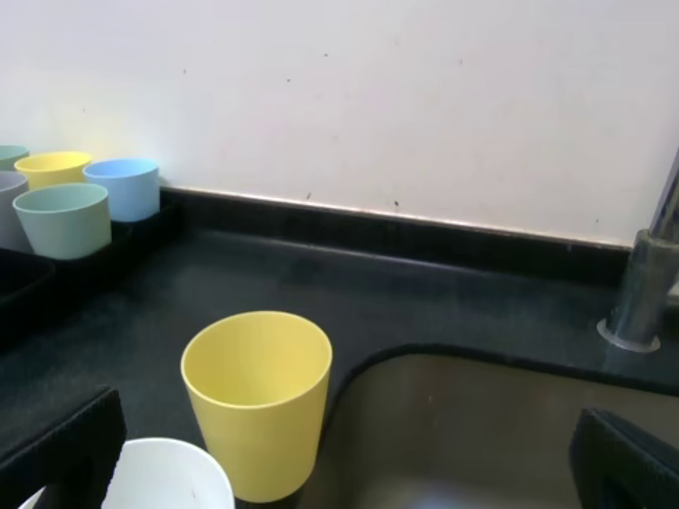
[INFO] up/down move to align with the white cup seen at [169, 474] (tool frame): Down by 0.13 meters.
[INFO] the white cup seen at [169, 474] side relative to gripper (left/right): Left.
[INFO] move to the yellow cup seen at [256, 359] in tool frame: Left by 0.06 meters, down by 0.10 meters, forward by 0.14 meters.
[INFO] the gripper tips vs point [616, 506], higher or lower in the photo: Higher.
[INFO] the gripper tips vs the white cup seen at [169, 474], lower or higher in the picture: Higher.
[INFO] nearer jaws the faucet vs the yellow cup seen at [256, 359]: The yellow cup.
